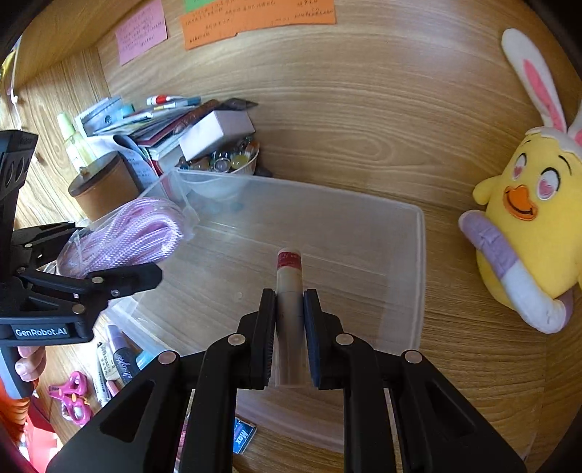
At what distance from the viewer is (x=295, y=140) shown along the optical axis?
0.888ft

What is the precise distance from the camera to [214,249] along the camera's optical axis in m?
0.239

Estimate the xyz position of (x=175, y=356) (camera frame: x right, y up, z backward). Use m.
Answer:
(-0.038, -0.039, -0.063)

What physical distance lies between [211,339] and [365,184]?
0.832 feet

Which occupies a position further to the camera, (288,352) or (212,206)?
(212,206)

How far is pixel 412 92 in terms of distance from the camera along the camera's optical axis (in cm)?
16.8

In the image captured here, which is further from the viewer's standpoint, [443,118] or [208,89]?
[208,89]

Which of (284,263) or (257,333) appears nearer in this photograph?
(257,333)

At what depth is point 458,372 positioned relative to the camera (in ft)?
0.398

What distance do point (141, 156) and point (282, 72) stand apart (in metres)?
0.204

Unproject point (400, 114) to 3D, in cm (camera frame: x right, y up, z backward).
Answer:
(12.3, 13.9, -19.3)

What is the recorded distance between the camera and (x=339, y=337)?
7.5cm

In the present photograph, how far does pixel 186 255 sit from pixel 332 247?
16.0 centimetres

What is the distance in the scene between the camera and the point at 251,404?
134 mm

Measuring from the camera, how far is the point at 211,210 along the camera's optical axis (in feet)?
0.865

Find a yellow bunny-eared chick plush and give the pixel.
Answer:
[535,225]

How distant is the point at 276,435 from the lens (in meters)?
0.117

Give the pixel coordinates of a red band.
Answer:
(289, 261)

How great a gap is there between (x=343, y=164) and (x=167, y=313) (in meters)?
0.266
